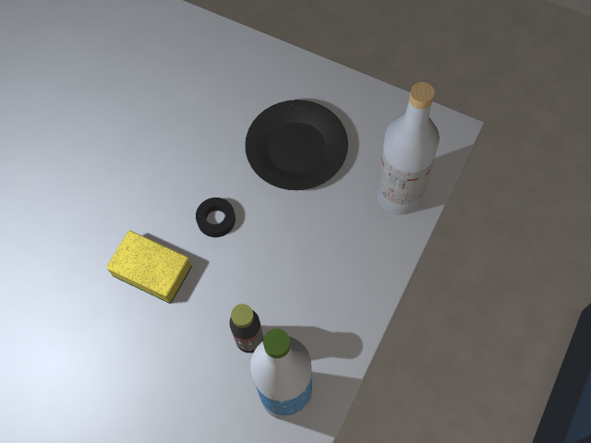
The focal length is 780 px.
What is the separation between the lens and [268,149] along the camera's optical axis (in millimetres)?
1300

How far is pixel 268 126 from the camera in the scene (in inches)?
51.57

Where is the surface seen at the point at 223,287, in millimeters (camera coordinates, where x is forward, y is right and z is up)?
(1210, -112, -102)

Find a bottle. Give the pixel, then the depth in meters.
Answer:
(408,154), 1.074 meters

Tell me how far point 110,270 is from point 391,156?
18.09 inches

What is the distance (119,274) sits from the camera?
1182mm

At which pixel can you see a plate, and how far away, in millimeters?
[296, 145], 1301 millimeters

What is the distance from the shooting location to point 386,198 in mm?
1218

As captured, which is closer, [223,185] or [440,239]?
[223,185]

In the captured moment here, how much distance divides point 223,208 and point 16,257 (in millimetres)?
337

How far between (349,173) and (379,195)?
73mm

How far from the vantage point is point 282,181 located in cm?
126.5

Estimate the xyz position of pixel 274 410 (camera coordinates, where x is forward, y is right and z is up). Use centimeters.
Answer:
(106.4, -2.8, -25.8)

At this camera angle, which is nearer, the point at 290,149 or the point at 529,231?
the point at 290,149

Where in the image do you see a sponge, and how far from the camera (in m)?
[150,267], 1.183 m

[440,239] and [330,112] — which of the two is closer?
[330,112]

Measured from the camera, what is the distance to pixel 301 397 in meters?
1.013

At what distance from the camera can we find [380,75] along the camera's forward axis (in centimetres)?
206.5

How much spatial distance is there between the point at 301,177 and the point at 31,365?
1.661 feet

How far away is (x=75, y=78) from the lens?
1.369 metres
